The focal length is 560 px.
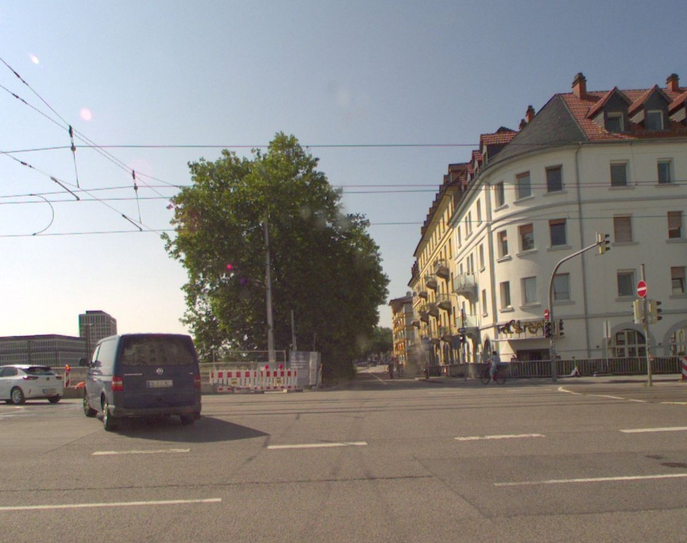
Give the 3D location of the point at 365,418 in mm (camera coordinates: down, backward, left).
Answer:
(3112, -11694, -422)

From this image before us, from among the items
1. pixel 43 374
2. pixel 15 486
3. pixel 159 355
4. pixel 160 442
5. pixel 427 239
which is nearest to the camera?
pixel 15 486

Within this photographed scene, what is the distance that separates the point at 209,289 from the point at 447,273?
92.0ft

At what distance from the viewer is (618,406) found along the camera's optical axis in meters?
12.7

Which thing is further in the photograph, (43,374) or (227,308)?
(227,308)

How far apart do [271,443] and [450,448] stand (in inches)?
114

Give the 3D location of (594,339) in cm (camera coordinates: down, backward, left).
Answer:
(428, -3534, -1534)

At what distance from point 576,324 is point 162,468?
33180 millimetres

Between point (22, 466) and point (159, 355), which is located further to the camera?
point (159, 355)

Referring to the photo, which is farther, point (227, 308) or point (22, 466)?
point (227, 308)

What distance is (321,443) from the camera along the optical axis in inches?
346

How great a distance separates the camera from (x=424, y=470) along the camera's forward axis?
684cm

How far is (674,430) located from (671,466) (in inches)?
120

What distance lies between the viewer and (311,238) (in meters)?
34.2

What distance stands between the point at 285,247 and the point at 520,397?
2173 cm

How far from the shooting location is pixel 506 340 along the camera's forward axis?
38.4 m

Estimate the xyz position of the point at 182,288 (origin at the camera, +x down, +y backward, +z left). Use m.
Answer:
(1.30, -40.29, 11.96)

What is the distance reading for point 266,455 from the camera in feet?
26.0

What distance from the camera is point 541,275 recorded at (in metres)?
36.7

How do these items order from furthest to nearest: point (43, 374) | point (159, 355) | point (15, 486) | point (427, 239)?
point (427, 239) → point (43, 374) → point (159, 355) → point (15, 486)

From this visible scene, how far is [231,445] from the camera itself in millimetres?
8802

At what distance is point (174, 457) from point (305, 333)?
27.0m

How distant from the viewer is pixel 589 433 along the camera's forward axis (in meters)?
9.34
